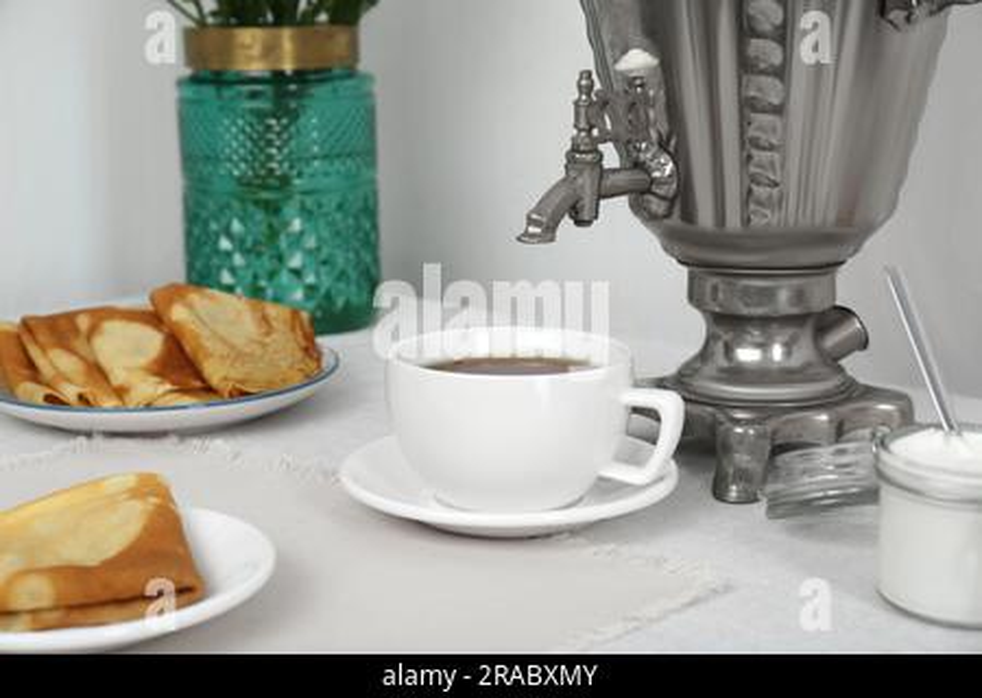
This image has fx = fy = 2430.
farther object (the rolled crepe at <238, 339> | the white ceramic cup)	The rolled crepe
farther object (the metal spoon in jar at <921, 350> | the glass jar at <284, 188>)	The glass jar
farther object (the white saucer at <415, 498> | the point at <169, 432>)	The point at <169, 432>
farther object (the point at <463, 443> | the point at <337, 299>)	The point at <337, 299>
